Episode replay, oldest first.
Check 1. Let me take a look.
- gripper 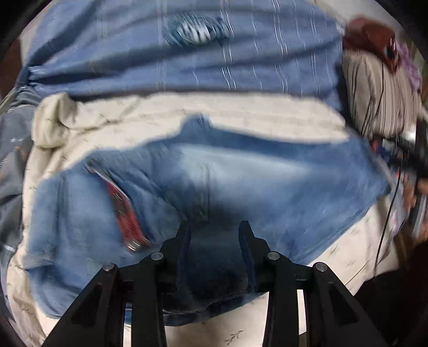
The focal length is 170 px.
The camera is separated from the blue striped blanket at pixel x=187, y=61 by 30.1 centimetres.
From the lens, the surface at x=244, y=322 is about 12.2 centimetres away.
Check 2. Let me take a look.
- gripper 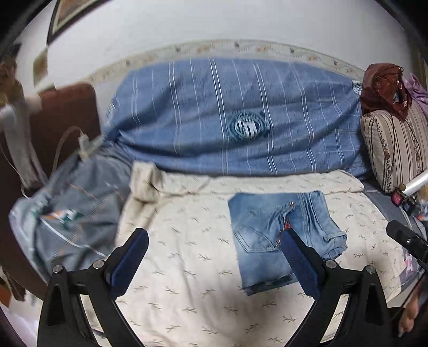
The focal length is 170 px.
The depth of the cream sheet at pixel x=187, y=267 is 29.5 centimetres.
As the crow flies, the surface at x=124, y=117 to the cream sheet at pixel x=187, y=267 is 53.4 centimetres.
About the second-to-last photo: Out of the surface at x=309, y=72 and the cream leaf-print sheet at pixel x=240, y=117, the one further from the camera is the surface at x=309, y=72.
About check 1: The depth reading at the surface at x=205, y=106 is 29.6 centimetres.
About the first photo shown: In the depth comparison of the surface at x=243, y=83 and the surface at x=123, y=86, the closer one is the surface at x=123, y=86.
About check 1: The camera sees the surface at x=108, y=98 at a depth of 28.3 centimetres.
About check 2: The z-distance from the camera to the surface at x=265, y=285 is 23.5 centimetres.
